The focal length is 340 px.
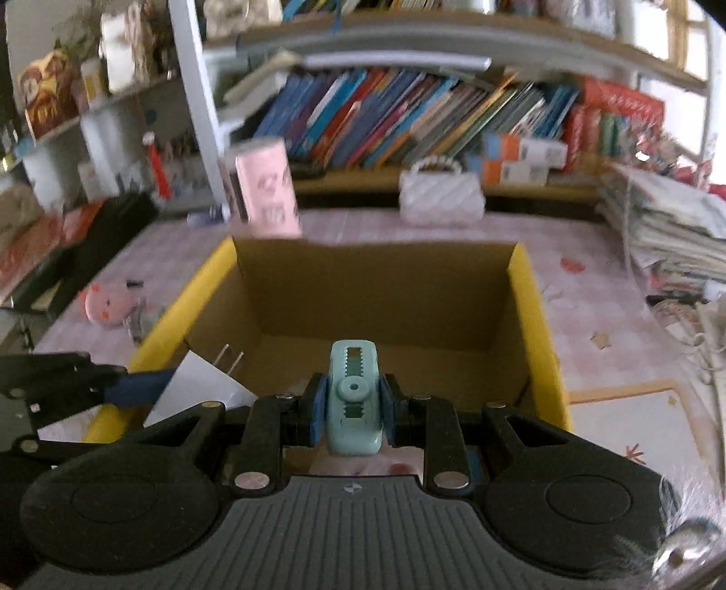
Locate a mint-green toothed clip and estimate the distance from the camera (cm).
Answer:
(354, 400), 11.5 cm

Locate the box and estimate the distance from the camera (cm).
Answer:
[528,309], 18.5 cm

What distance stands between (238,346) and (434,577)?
0.282 meters

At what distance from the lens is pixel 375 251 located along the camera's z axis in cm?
24.7

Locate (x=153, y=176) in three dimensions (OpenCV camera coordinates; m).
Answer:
(-0.512, -0.325, 0.728)

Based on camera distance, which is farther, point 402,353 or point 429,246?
point 402,353

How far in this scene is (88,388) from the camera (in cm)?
12.8

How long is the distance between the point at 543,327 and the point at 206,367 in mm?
178

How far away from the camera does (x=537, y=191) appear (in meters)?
0.479

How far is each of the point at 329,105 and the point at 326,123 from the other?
3.4cm

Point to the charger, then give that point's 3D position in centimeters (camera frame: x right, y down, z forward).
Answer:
(199, 386), at (-7.5, 4.2, 15.3)

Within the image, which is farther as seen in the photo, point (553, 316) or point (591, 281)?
point (591, 281)

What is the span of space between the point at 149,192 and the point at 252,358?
0.567 m

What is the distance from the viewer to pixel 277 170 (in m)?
0.348

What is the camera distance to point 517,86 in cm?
43.4

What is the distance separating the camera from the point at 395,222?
49.5 cm

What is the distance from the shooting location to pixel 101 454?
0.169 ft

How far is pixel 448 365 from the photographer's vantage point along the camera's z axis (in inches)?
11.39

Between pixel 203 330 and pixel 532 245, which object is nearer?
pixel 203 330

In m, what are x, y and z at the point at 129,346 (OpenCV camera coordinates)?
(-0.268, 0.054, 0.346)
